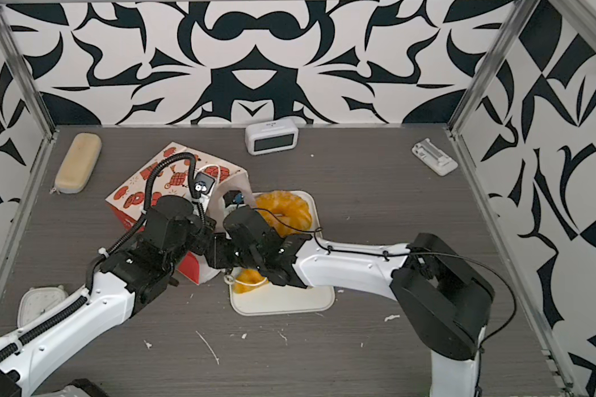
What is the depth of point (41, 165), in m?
1.206
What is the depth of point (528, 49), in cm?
99.7
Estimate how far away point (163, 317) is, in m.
0.884
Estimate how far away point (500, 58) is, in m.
1.069
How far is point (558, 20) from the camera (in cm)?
87.9
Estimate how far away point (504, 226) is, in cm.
107.6
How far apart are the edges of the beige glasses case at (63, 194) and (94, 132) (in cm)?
19.0
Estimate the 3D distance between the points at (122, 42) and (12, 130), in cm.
35.7
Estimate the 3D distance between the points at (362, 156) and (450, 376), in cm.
67.4
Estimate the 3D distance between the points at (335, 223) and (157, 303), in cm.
54.9
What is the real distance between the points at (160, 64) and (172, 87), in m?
0.077
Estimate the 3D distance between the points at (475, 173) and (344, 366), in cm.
69.0
